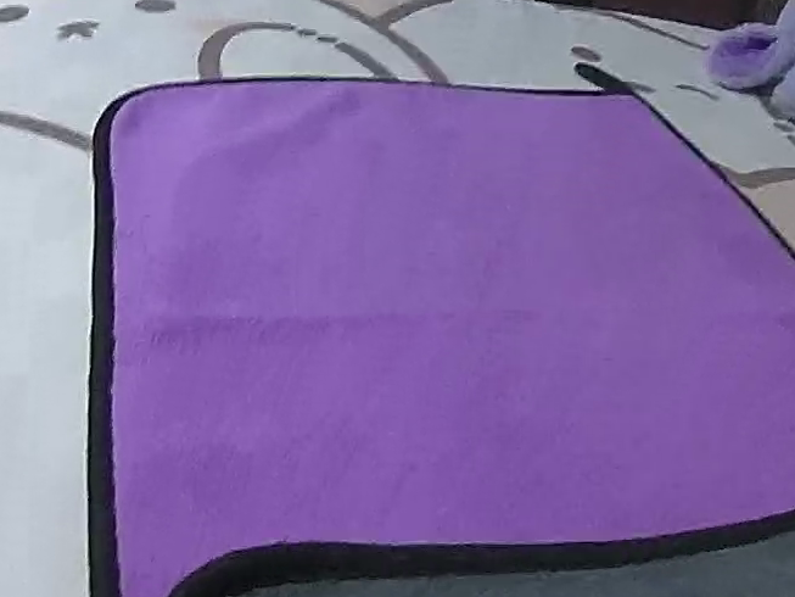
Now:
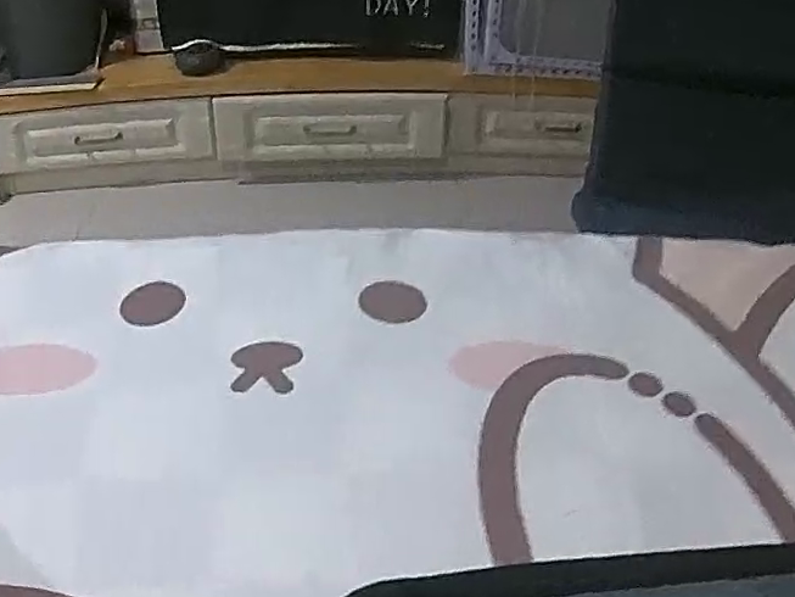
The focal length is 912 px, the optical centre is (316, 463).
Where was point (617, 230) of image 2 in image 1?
hidden
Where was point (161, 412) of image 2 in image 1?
[15, 48]
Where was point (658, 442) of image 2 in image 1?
[309, 51]
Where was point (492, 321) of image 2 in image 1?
[215, 12]
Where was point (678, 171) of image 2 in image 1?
hidden
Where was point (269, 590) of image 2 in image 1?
[77, 97]
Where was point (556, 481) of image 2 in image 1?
[244, 62]
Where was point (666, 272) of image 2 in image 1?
out of view
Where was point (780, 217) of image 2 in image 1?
hidden
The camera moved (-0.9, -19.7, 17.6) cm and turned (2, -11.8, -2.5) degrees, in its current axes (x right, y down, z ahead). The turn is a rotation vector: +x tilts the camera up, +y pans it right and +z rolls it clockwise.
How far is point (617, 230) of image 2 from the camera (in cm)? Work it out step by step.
Match in image 1: hidden, so can't triangulate
Estimated depth ≈ 97.6 cm
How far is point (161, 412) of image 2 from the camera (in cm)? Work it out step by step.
Match in image 1: (15, 48)
Lens distortion: too large to triangulate
Estimated depth ≈ 29.1 cm
